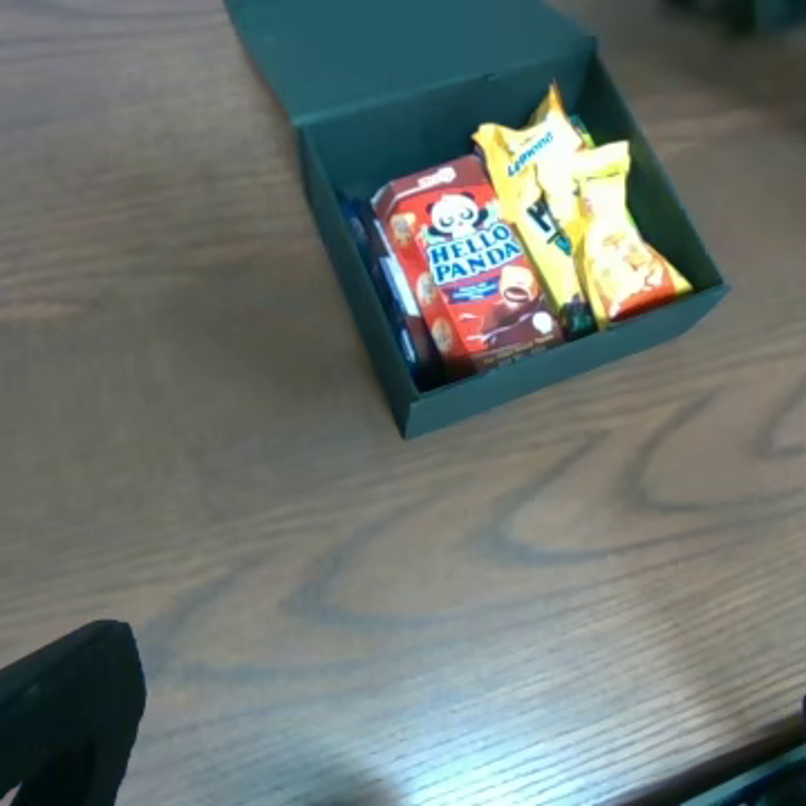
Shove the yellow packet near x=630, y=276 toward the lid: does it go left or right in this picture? Left.
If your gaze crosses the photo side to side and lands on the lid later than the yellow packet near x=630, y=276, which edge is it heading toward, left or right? Left.
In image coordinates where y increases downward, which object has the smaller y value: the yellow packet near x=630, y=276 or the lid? The lid.
